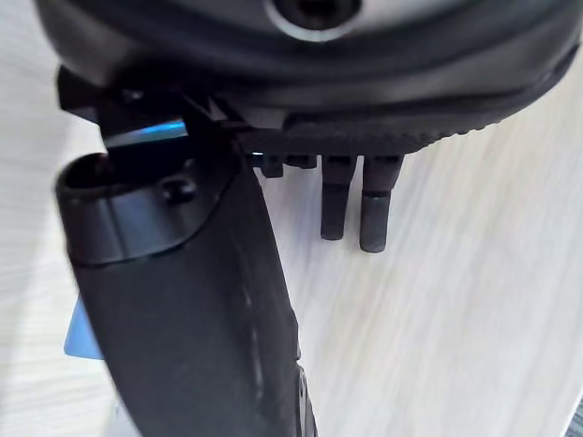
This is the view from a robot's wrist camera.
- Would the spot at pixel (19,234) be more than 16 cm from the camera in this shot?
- yes
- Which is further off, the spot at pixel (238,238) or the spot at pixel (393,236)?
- the spot at pixel (393,236)
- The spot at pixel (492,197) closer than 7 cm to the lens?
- no
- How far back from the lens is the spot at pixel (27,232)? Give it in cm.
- roughly 26.1 cm
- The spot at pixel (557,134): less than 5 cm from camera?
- no
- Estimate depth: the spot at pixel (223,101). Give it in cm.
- roughly 5.5 cm
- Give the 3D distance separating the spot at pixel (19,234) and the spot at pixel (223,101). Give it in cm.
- roughly 31.3 cm
